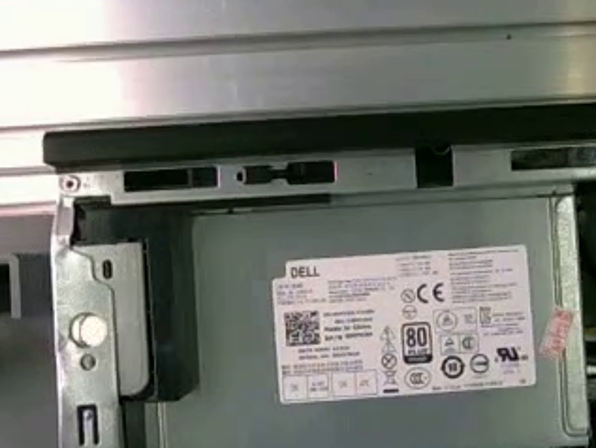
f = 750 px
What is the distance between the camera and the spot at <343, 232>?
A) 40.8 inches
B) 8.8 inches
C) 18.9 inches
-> B
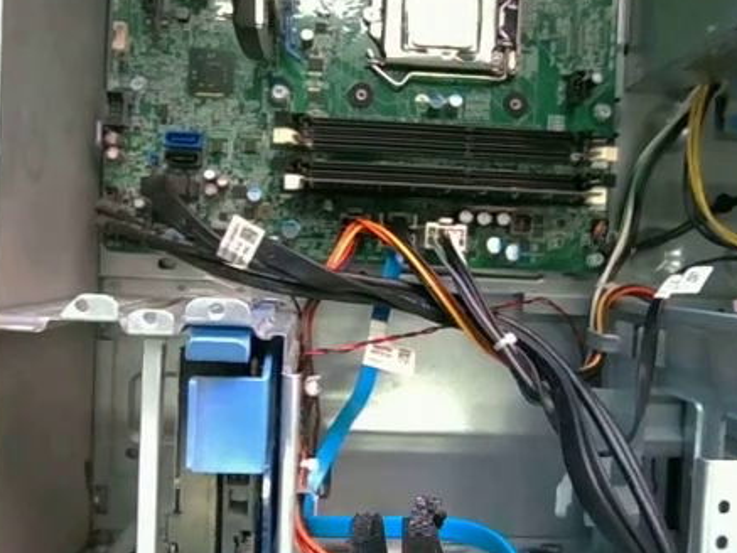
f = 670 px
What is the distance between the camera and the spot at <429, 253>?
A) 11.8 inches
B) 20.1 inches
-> A
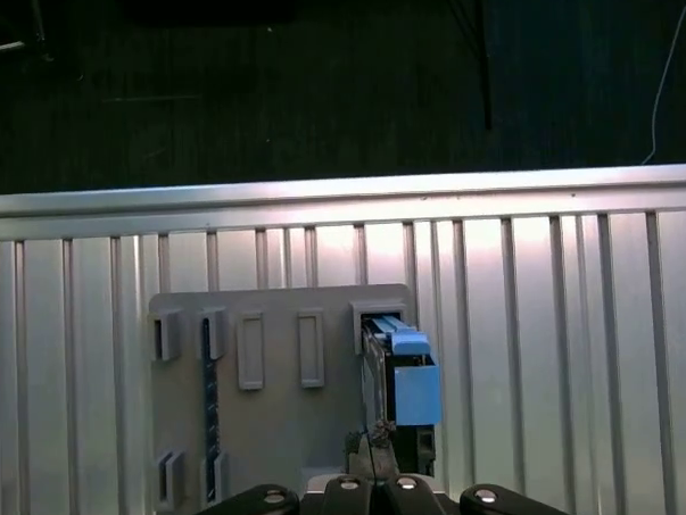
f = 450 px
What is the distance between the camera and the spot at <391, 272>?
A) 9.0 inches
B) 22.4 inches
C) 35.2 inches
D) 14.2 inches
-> D
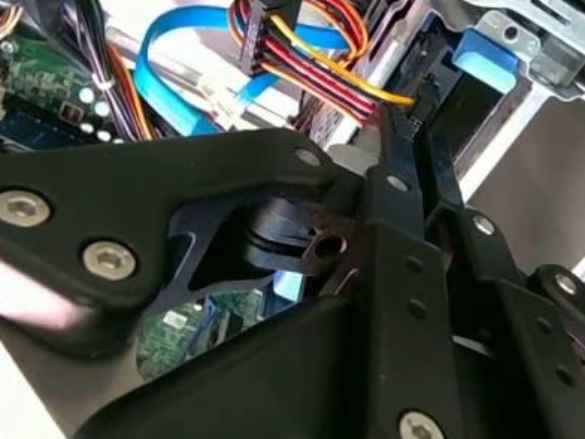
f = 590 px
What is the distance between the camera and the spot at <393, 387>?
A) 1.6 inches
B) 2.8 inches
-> B
